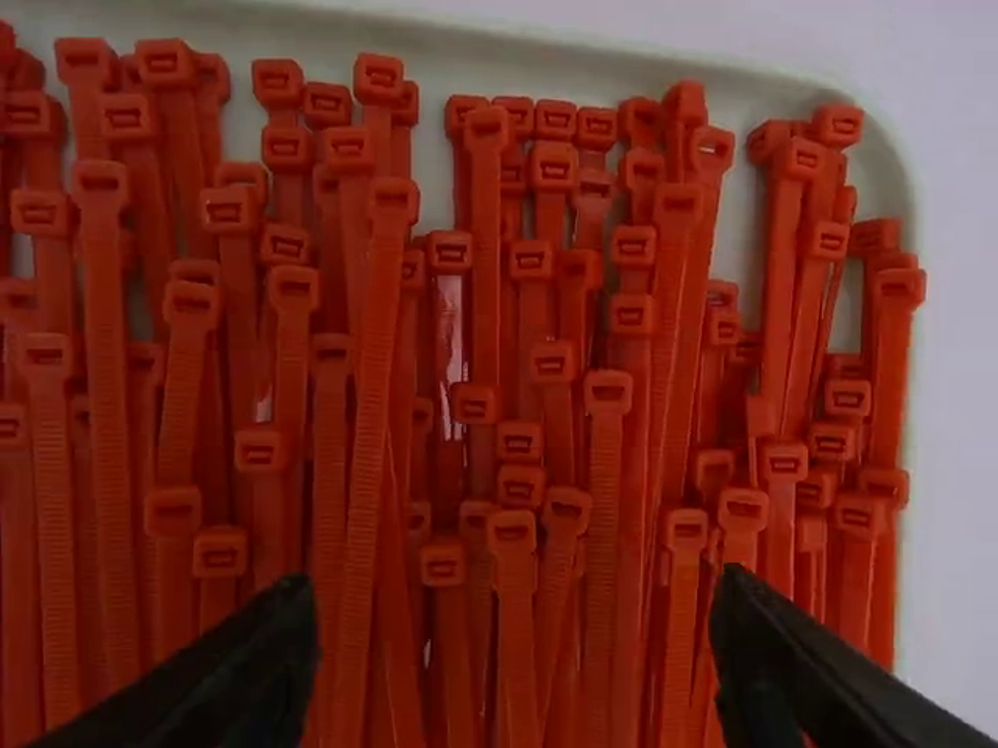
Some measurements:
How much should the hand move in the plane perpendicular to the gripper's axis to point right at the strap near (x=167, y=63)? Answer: left: 6.5 centimetres / up: 7.6 centimetres
